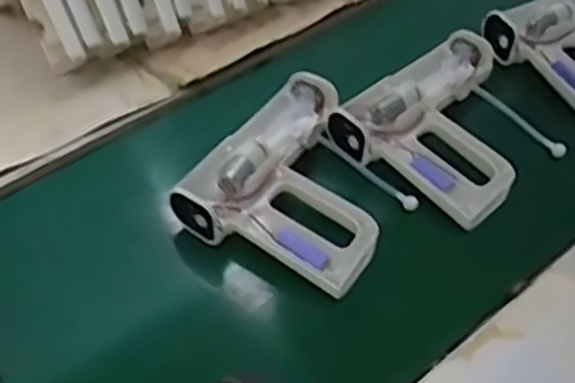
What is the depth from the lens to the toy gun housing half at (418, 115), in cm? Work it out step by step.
Edge pixels: (340, 150), (487, 41)
Real size across the line of sight ≈ 18.8 cm
Apparent size = √((487 − 340)² + (150 − 41)²) = 183 px
Focal length ≈ 740 px
Depth = focal length × real size / apparent size = 740 × 18.8 / 183 = 76.0 cm
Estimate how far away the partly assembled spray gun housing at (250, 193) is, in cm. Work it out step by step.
Edge pixels: (187, 232), (336, 89)
Real size across the line of sight ≈ 19.9 cm
Apparent size = √((336 − 187)² + (232 − 89)²) = 207 px
Depth = focal length × real size / apparent size = 740 × 19.9 / 207 = 71.1 cm
